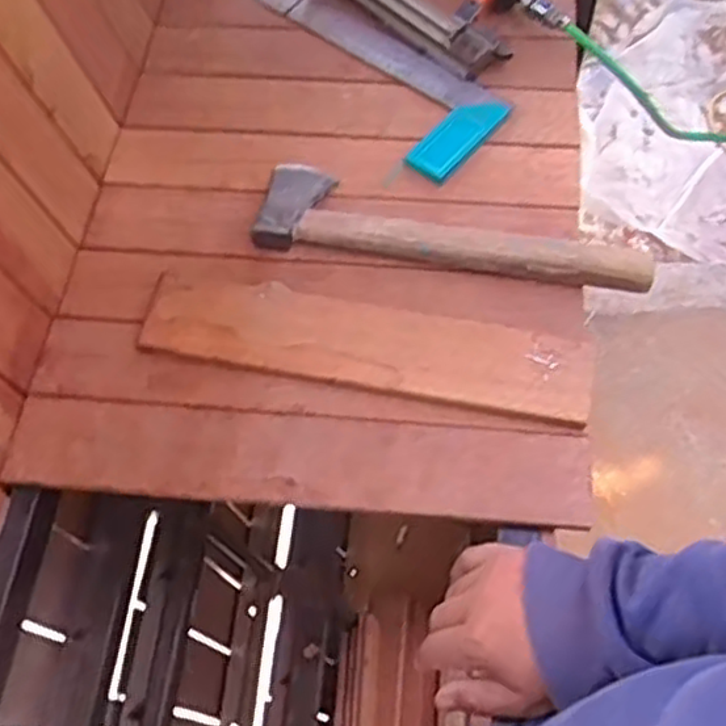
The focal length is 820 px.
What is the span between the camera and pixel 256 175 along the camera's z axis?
0.70 metres

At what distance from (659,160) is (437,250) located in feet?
4.31

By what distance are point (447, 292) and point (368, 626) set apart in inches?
29.26

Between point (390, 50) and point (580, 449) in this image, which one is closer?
point (580, 449)

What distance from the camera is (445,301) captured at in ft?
2.10

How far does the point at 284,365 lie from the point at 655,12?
1.77 m

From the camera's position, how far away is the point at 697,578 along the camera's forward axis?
0.47 meters

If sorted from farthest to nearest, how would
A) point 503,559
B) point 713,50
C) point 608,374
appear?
1. point 713,50
2. point 608,374
3. point 503,559

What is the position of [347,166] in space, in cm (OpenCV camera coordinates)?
(-1.3, -16.8, 69.0)

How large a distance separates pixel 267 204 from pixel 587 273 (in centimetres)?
26.6

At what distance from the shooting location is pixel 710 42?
6.242 ft

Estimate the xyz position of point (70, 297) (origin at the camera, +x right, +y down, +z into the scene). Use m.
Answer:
(-0.230, -0.052, 0.648)

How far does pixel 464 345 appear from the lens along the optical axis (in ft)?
1.94

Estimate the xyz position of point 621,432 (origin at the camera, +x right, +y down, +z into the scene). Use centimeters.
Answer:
(44.8, 12.0, 141.4)

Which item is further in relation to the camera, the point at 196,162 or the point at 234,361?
the point at 196,162

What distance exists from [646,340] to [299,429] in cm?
110.3

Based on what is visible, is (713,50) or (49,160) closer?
(49,160)

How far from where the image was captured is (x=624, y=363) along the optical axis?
1504 millimetres

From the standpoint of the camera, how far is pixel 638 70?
1882 mm

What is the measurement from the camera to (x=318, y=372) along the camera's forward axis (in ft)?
1.95

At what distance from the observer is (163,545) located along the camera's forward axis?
808 millimetres

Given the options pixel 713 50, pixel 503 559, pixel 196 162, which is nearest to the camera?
pixel 503 559

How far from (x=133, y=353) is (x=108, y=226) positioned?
127 mm
